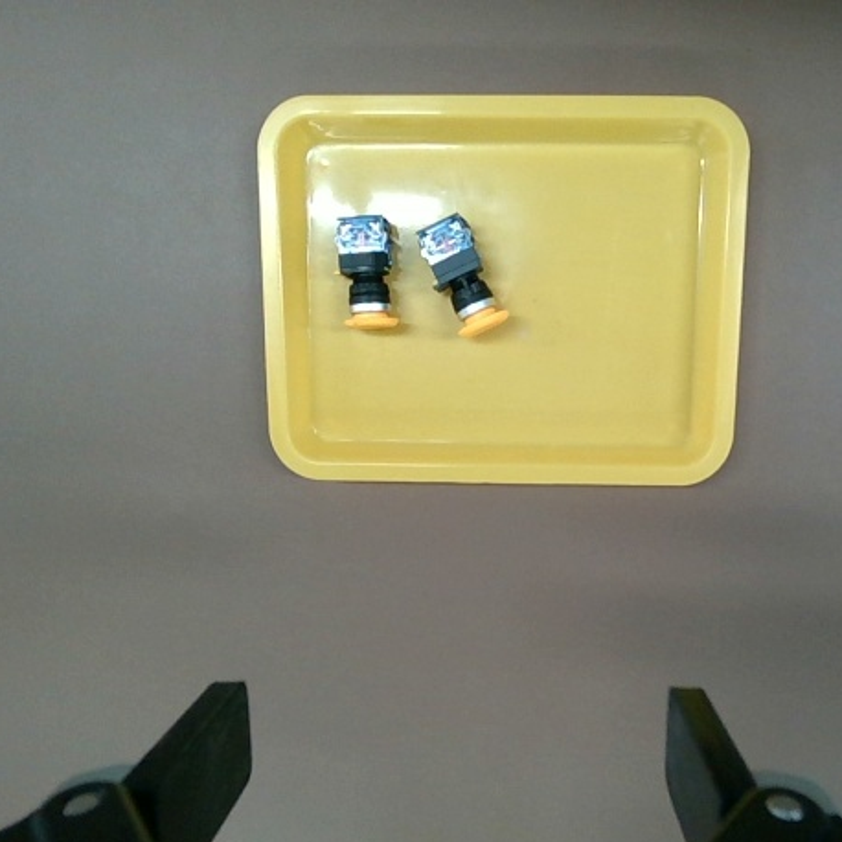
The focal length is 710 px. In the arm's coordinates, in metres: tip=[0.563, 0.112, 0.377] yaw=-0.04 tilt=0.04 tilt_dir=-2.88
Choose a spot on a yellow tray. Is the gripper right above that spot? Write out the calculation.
Yellow tray: at (603, 203)
Going straight down, the gripper lands at: (512, 461)
Error right in the picture ≈ 0.068 m
Error up in the picture ≈ 0.186 m
Picture right, in the arm's axes = (cos(yaw), sin(yaw)) = (cos(-0.04), sin(-0.04)) = (0.999, -0.040)
Picture up, in the arm's axes = (-sin(yaw), cos(yaw)) = (0.040, 0.999)
Move = error right * picture right + error up * picture up = 0.068 * (0.999, -0.040) + 0.186 * (0.040, 0.999) = (0.075, 0.183) m
Target = tip + move = (0.563, 0.112) + (0.075, 0.183) = (0.638, 0.295) m
Distance to move = sqrt(0.075^2 + 0.183^2) = 0.198 m
Lined up (within 0.02 m)? 0.198 >= 0.02, so no
